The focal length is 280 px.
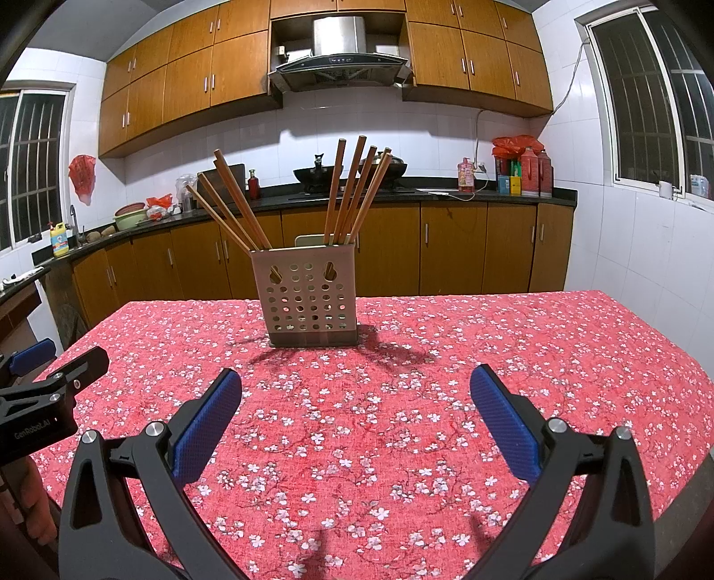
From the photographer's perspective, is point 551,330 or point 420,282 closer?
point 551,330

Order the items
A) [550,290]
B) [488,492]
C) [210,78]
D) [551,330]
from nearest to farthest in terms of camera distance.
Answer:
[488,492]
[551,330]
[210,78]
[550,290]

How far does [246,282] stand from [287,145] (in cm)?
104.7

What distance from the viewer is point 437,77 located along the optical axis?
1.307m

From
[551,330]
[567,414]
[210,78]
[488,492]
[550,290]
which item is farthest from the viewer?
[550,290]

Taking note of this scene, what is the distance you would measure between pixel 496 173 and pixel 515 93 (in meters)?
0.693

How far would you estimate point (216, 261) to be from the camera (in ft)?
4.918

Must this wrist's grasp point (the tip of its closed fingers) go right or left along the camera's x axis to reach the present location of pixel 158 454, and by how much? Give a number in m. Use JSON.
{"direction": "left", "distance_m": 0.055}

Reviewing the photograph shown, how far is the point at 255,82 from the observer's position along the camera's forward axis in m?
1.281

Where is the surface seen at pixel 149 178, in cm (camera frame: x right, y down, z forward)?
(-183.3, -98.3, 177.6)

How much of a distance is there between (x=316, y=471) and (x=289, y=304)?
21.6cm

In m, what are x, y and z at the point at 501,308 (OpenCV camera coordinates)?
(0.269, 0.035, 0.459)

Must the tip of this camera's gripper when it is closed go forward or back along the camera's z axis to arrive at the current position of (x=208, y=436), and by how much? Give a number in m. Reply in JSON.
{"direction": "back", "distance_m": 0.056}

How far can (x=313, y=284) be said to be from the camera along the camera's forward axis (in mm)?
344

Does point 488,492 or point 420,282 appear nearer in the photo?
point 488,492

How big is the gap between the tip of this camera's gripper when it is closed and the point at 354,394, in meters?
0.177

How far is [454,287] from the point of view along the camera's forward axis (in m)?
1.613

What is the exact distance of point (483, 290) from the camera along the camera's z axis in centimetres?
162.5

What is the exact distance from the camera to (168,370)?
315 mm

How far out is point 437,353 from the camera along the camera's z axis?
34.9 centimetres

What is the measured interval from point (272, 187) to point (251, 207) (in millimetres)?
563

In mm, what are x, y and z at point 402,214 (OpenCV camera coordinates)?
(248, -405, 1442)

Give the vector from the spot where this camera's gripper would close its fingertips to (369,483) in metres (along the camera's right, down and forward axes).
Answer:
(0.010, 0.121, 0.054)

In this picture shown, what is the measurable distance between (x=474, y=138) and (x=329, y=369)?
2.154 m

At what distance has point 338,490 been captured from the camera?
17.7 centimetres

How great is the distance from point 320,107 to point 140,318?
186.9 cm
